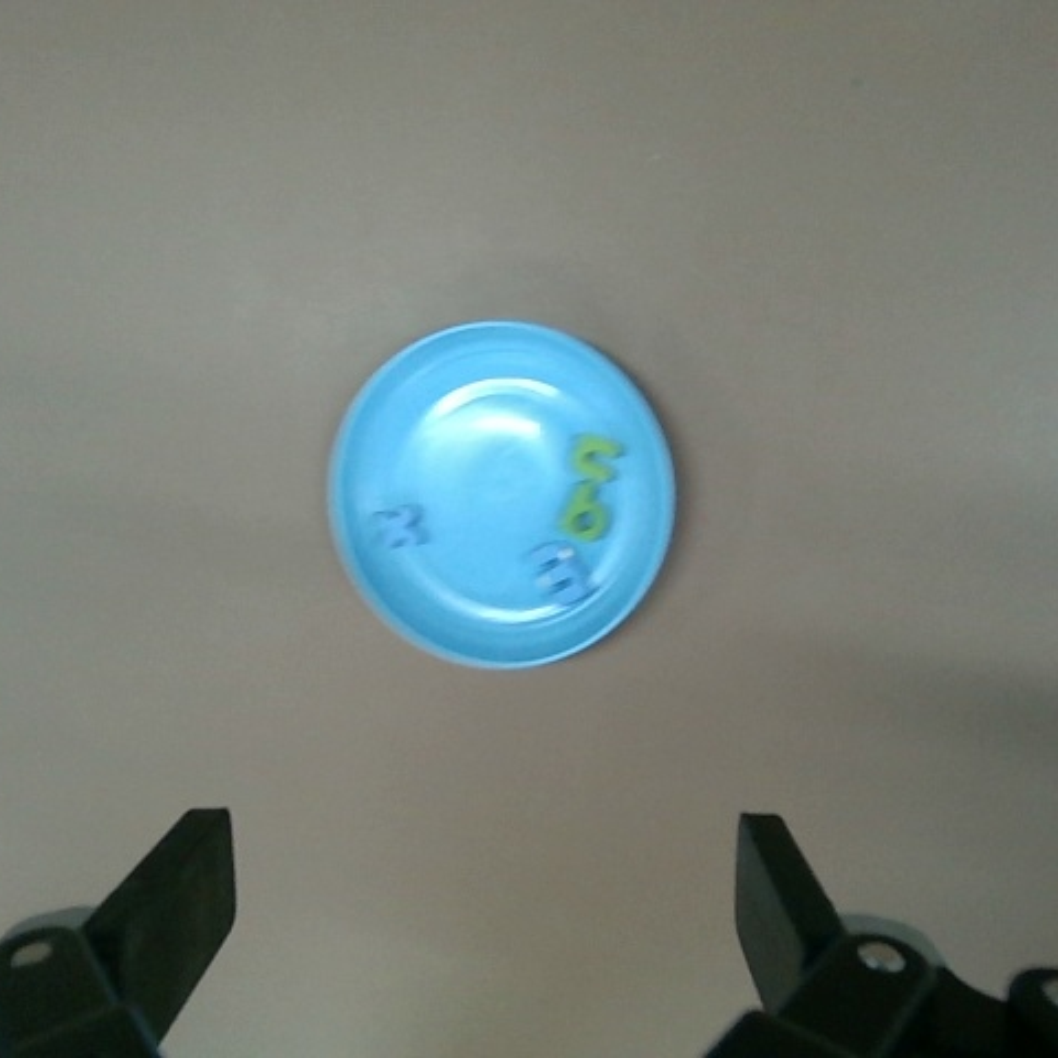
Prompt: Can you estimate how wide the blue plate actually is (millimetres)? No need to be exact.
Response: approximately 202 millimetres

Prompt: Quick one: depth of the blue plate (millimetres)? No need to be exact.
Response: approximately 507 millimetres

